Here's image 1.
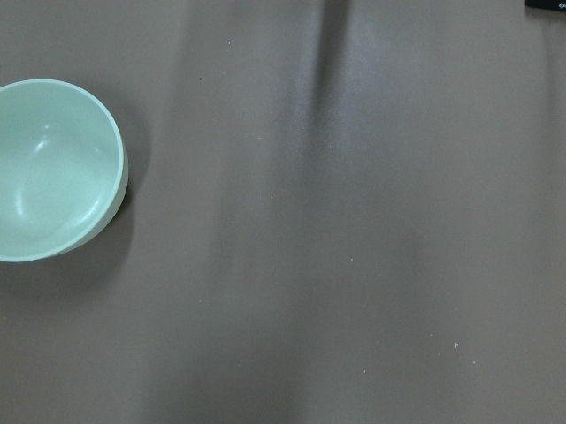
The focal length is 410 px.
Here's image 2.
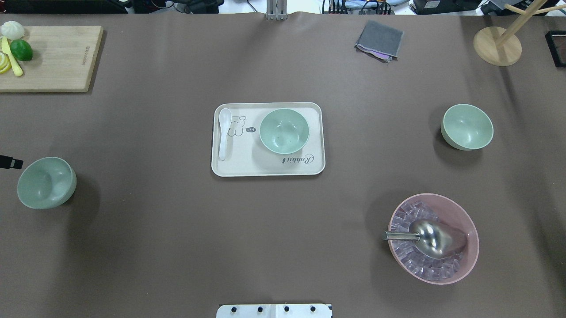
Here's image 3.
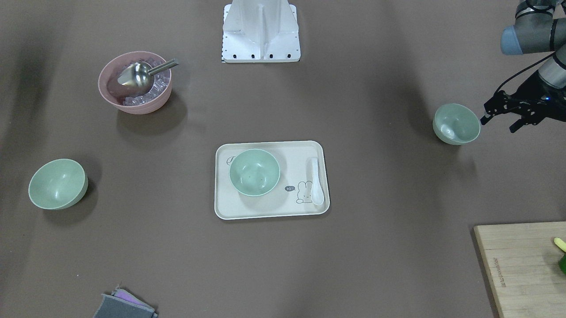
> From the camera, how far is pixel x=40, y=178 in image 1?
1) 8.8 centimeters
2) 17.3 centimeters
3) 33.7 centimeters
3
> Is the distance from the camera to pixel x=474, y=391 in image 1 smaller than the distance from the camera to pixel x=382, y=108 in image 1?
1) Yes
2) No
1
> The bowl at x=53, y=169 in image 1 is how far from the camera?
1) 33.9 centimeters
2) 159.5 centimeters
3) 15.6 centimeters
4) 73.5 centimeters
1
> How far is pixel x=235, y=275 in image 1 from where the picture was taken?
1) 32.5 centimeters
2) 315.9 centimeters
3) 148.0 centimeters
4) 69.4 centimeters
1
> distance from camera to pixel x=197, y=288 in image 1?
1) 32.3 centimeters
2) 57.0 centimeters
1
